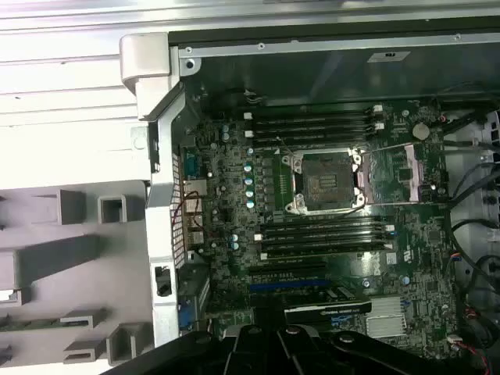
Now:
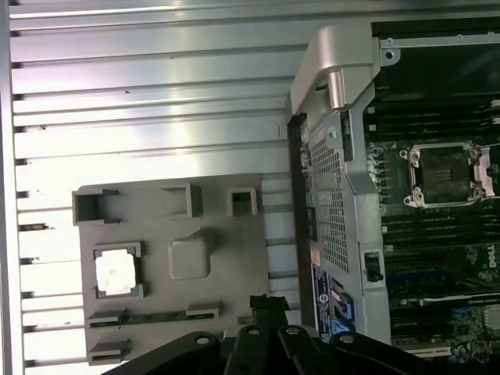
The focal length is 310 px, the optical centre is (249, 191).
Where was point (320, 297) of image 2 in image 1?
hidden
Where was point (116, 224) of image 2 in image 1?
[1, 231]
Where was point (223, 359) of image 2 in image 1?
on the gripper
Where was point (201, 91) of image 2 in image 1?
[89, 97]
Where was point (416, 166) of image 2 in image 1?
[299, 172]
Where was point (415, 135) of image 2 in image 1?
[299, 141]
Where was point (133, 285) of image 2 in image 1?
[12, 292]
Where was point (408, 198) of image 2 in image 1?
[291, 205]
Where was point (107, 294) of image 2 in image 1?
out of view
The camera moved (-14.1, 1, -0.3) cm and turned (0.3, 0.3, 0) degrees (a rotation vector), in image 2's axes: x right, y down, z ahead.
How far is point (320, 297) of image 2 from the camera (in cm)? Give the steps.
Same point in image 1: hidden, so can't triangulate
Estimated depth ≈ 35.3 cm
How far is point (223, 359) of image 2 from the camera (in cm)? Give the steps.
Same point in image 1: it moves with the camera, so can't triangulate
Estimated depth ≈ 10.6 cm
